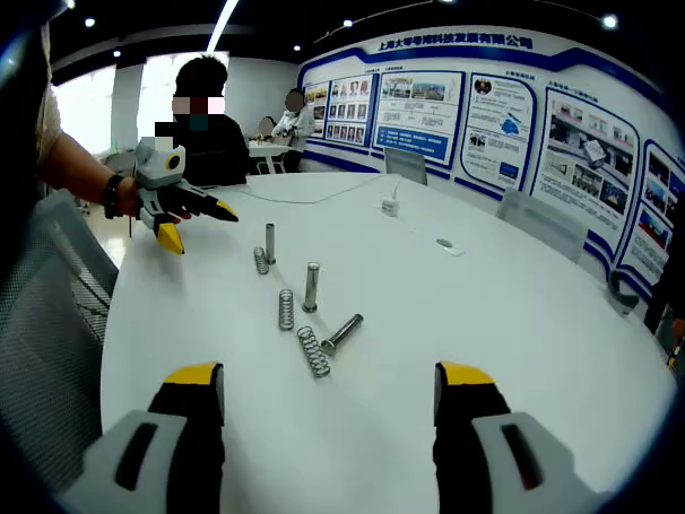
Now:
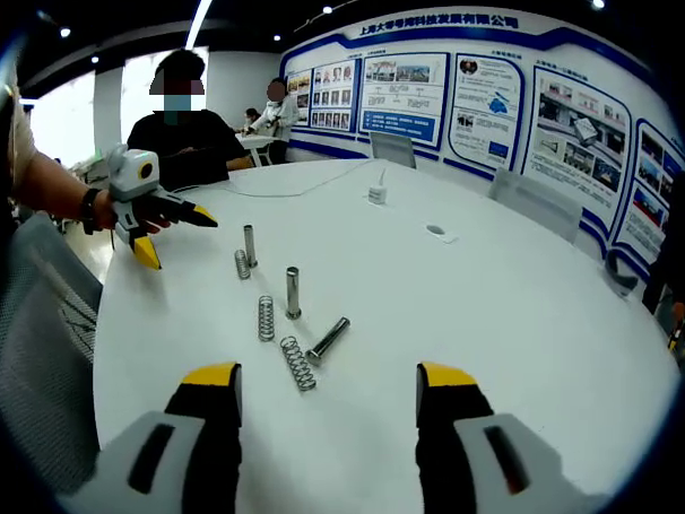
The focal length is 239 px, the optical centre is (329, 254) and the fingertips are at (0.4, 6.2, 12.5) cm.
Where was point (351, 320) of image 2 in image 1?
[364, 317]
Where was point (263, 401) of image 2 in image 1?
[279, 386]
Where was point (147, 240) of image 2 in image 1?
[172, 225]
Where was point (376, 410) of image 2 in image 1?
[387, 402]
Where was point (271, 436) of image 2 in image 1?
[283, 423]
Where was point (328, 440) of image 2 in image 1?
[340, 426]
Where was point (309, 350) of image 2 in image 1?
[324, 340]
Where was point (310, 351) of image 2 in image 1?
[325, 341]
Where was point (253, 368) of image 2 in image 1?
[270, 355]
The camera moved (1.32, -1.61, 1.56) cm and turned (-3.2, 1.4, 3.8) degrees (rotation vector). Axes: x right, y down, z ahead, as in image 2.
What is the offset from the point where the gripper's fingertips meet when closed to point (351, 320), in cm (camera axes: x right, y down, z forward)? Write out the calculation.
Match in image 1: (364, 317)
Lens distortion: small
Corrected for the turn = (364, 317) rotated by (3.2, -1.4, -3.8) degrees = (361, 301)
Disparity in y = 301 - 320 = -19 px
Pixels from centre = 301 - 254 = 47 px
Depth = (focal length * move down - pixels from centre * move ahead) / disparity = (239 * (-1.61) - 47 * 1.56) / (-19) = (-384.79 - 73.32) / (-19) = -458.11 / (-19) = 24.1 cm
Right of the camera: about 2.3 cm
Down from the camera: about 7.0 cm
From the fingertips = (right, down, depth) - fingertips = (2.3, 7.0, 24.1) - (0.4, 6.2, 12.5) = (1.9, 0.8, 11.6) cm
Between the fingers? no
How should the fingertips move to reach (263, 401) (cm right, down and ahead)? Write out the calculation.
Match in image 1: (279, 386)
Lens distortion: too large to triangulate
Depth: about 15.8 cm
Right of the camera: about -5.2 cm
Down from the camera: about 11.7 cm
From the fingertips = (right, down, depth) - fingertips = (-5.2, 11.7, 15.8) - (0.4, 6.2, 12.5) = (-5.6, 5.5, 3.3) cm
Between the fingers? no
